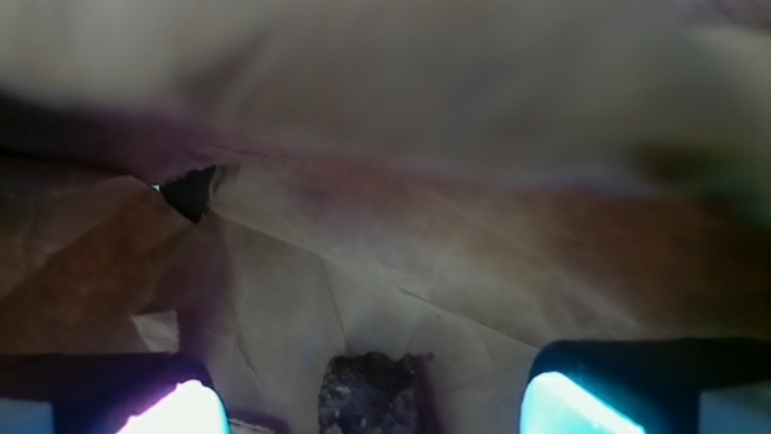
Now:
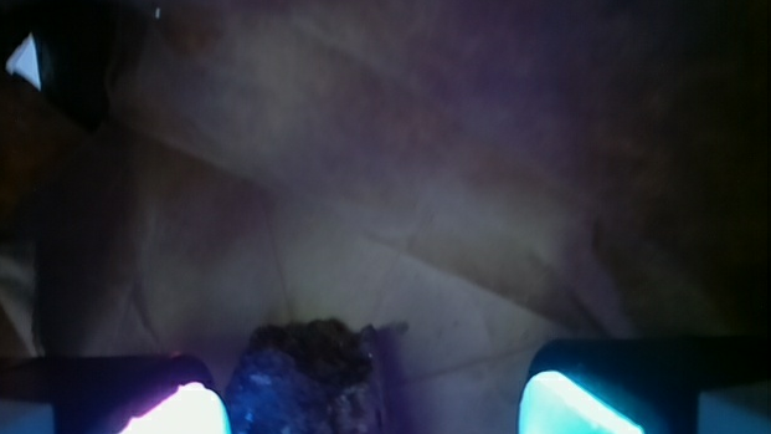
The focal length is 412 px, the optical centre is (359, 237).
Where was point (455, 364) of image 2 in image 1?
[467, 381]
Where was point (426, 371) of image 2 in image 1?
[447, 386]
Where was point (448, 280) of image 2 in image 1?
[460, 320]
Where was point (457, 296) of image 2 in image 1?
[467, 332]
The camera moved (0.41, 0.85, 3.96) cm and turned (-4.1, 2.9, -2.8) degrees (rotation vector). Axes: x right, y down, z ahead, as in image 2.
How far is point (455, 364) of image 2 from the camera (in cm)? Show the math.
Match in image 1: (467, 381)
Lens distortion: small
Corrected for the turn = (467, 381) rotated by (4.1, -2.9, 2.8) degrees = (437, 352)
Disparity in x = 437 − 455 = -18 px
Pixels from centre = 437 − 359 = 78 px
Depth = (focal length × move right − pixels from centre × move ahead) ÷ disparity = (412 × 0.41 − 78 × 3.96) ÷ (-18) = (168.92 − 308.88) ÷ (-18) = -139.96 ÷ (-18) = 7.8 cm
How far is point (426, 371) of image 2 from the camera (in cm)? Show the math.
Match in image 1: (447, 386)
Lens distortion: small
Corrected for the turn = (447, 386) rotated by (4.1, -2.9, 2.8) degrees = (417, 356)
Disparity in y = 356 − 371 = -15 px
Pixels from centre = 356 − 237 = 119 px
Depth = (focal length × move down − pixels from centre × move ahead) ÷ disparity = (412 × 0.85 − 119 × 3.96) ÷ (-15) = (350.2 − 471.24) ÷ (-15) = -121.04 ÷ (-15) = 8.1 cm
